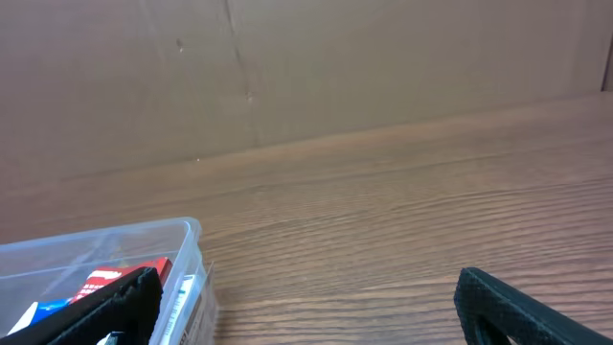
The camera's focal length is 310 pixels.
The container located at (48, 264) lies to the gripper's left.
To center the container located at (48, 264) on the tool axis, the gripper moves 24.3 cm to the left and 13.1 cm down.
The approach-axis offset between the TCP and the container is 15.5 cm.
